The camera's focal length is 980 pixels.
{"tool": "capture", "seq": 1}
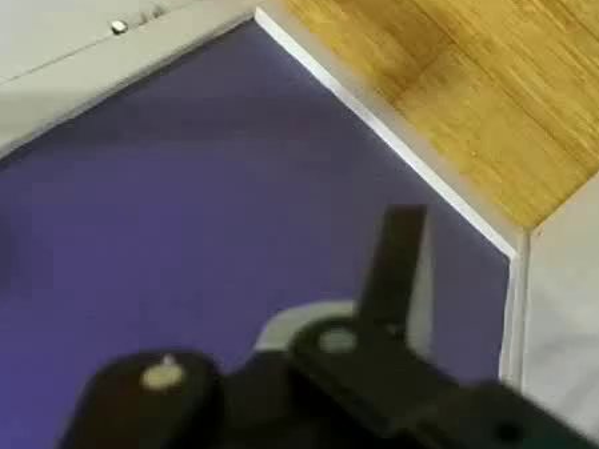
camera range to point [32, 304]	0.583 m.
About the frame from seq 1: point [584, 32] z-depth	0.960 m.
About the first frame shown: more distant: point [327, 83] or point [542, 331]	Point [327, 83].
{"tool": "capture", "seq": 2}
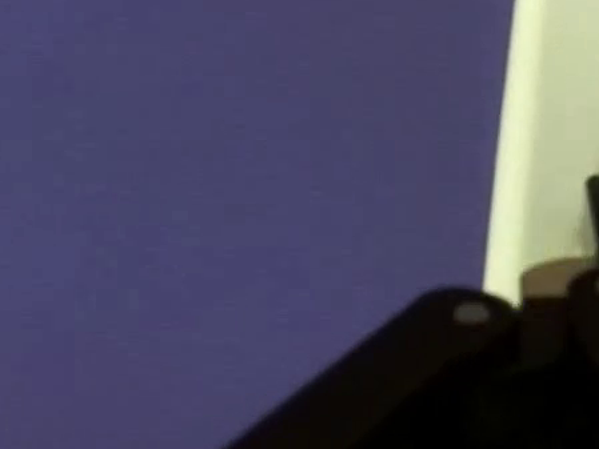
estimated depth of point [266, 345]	0.182 m.
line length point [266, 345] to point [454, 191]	0.045 m.
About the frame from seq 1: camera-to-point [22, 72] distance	0.710 m.
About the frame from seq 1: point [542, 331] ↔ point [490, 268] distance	0.112 m.
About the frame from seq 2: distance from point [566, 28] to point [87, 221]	0.098 m.
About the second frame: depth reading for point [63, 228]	0.183 m.
